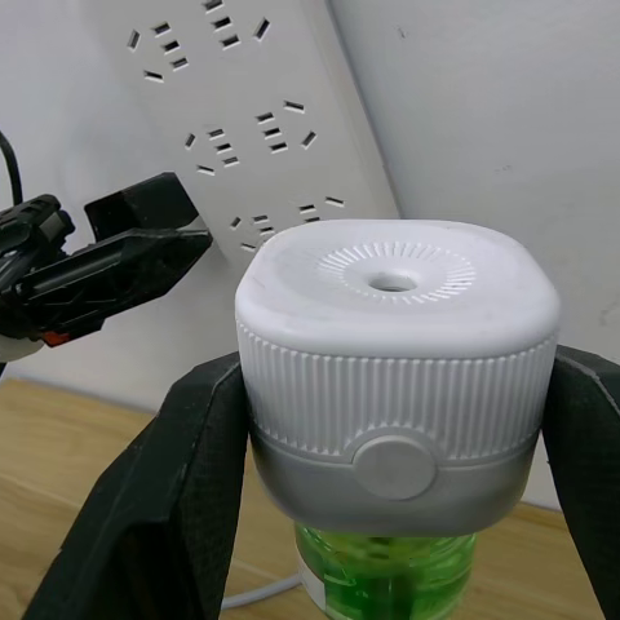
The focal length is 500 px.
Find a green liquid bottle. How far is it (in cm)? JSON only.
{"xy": [379, 571], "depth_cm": 9.6}
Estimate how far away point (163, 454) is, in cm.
6.6
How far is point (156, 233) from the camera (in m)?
0.22
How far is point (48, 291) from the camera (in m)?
0.22
